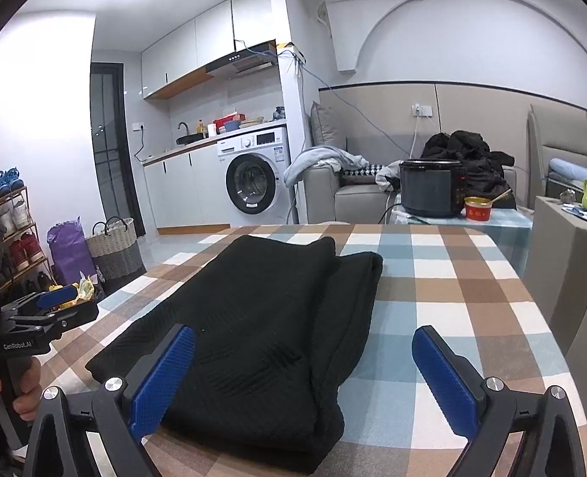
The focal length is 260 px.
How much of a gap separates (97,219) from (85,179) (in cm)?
33.1

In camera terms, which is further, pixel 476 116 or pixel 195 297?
pixel 476 116

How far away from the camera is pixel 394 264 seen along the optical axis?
1.274 ft

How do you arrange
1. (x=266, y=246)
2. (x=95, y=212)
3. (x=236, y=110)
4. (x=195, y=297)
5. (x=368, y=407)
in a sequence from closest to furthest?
(x=368, y=407)
(x=195, y=297)
(x=266, y=246)
(x=95, y=212)
(x=236, y=110)

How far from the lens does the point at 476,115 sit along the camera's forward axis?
5.432 feet

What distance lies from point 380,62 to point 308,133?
103.0 cm

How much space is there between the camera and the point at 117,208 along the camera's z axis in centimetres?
251.2

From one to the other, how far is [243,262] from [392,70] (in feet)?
7.552

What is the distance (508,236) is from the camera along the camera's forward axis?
27.20 inches

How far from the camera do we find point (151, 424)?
5.8 cm

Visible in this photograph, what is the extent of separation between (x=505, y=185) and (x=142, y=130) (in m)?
3.521

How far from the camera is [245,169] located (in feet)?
6.692

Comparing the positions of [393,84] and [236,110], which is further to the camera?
[236,110]

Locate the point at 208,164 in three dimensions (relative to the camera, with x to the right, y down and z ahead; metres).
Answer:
(-0.783, -0.689, 2.248)

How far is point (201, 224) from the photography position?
252.2 centimetres

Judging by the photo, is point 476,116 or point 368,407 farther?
point 476,116

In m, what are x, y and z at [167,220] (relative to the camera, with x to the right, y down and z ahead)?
(-1.443, -0.226, 2.739)

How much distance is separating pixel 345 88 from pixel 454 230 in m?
2.067

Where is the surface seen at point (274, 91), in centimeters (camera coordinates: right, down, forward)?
(-20.0, -148.6, 233.5)

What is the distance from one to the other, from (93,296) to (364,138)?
218.2 centimetres

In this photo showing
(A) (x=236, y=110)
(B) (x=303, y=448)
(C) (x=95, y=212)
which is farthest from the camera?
(A) (x=236, y=110)

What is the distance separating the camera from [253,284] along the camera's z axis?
13.87 inches

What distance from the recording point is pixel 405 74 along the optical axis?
1809mm
